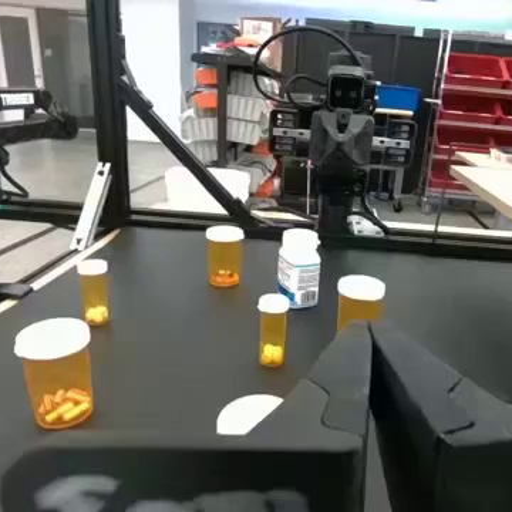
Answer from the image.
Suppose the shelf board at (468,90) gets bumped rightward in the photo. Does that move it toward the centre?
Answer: no
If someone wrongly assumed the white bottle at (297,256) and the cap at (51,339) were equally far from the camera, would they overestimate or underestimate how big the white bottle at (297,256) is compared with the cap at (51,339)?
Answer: underestimate
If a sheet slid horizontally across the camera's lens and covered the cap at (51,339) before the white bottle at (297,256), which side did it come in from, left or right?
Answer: left
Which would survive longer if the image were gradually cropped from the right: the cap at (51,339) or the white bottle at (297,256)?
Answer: the cap
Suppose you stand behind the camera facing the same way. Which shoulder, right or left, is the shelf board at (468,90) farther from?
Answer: left
